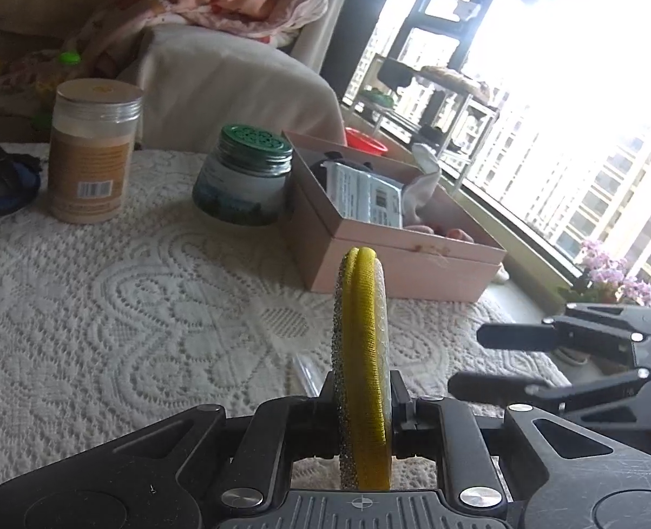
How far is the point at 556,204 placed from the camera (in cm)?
212.5

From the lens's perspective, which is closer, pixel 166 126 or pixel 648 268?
pixel 166 126

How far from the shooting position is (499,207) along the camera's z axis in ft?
7.365

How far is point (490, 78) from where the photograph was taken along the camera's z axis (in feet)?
7.569

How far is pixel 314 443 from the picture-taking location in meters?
0.094

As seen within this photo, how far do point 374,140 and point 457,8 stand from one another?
1176 millimetres

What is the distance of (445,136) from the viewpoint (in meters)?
2.064

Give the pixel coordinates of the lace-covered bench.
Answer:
(89,314)

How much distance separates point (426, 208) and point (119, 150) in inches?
14.27

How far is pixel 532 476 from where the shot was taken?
0.065 meters

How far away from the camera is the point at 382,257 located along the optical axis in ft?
1.063

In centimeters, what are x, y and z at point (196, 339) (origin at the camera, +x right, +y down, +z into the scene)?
(-8.0, 4.5, 23.8)

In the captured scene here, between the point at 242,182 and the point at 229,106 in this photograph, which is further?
the point at 229,106

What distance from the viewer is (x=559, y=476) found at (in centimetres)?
5.7

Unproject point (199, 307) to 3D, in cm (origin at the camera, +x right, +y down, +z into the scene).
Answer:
(-8.5, 2.8, 26.3)

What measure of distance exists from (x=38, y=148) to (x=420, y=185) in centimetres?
42.9

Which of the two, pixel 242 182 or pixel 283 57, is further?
pixel 283 57

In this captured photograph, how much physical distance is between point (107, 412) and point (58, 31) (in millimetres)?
926
